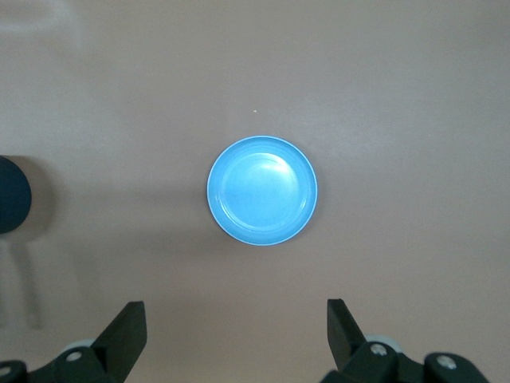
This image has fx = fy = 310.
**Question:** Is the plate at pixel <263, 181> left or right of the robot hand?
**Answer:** right

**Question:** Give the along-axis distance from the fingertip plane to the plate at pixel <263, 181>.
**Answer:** 0.405 m

